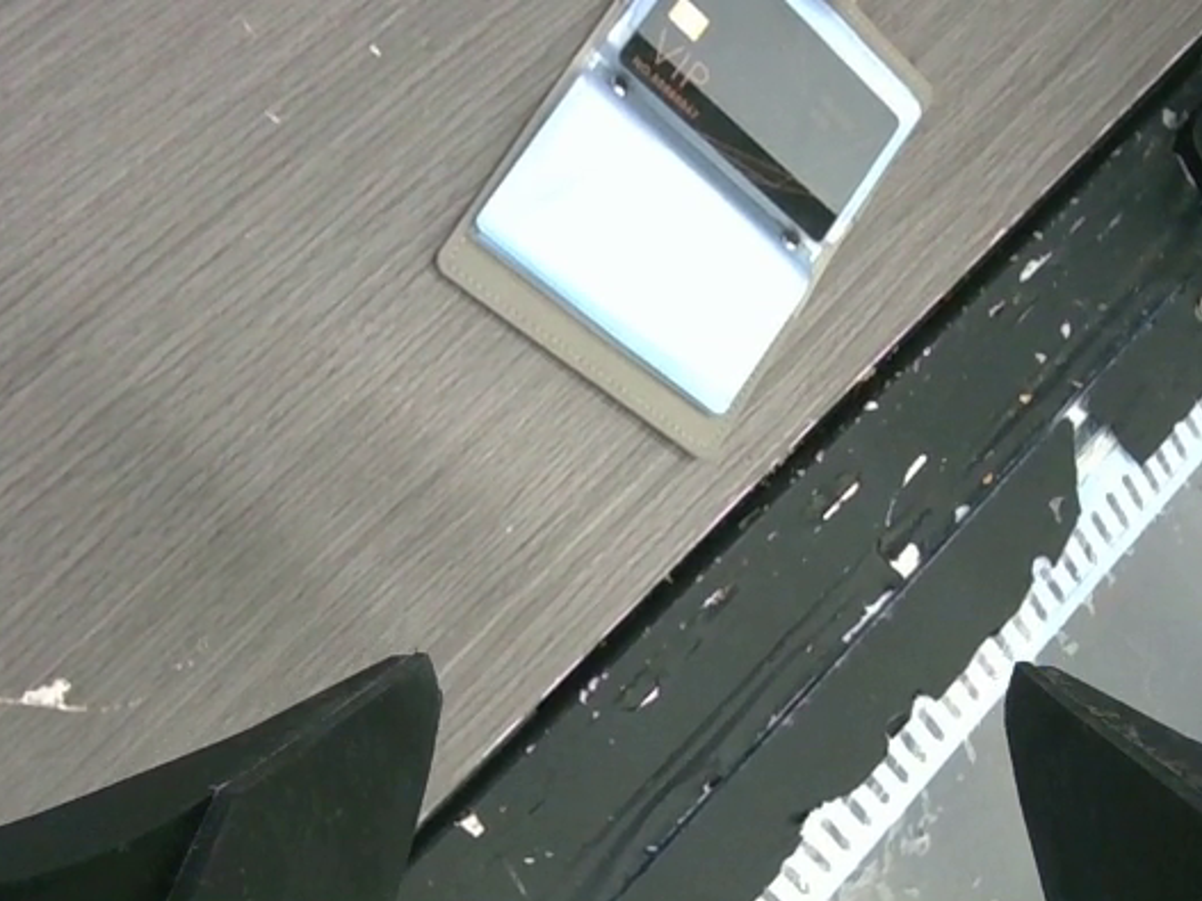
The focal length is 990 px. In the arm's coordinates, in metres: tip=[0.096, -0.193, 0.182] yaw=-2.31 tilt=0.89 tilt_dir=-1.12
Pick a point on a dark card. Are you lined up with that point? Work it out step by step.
Dark card: pixel (733, 58)
Going straight down, the gripper lands at: (492, 574)
Error right in the picture ≈ 0.073 m
Error up in the picture ≈ 0.162 m
Picture right, in the arm's axes = (cos(yaw), sin(yaw)) = (cos(-2.31), sin(-2.31)) = (-0.674, -0.739)
Picture up, in the arm's axes = (-sin(yaw), cos(yaw)) = (0.739, -0.674)
Move = error right × picture right + error up × picture up = 0.073 × (-0.674, -0.739) + 0.162 × (0.739, -0.674) = (0.071, -0.163) m
New position = tip + move = (0.096, -0.193) + (0.071, -0.163) = (0.167, -0.356) m
Distance to move = √(0.071² + (-0.163)²) = 0.178 m
Lined up (within 0.02 m)? 0.178 ≥ 0.02, so no
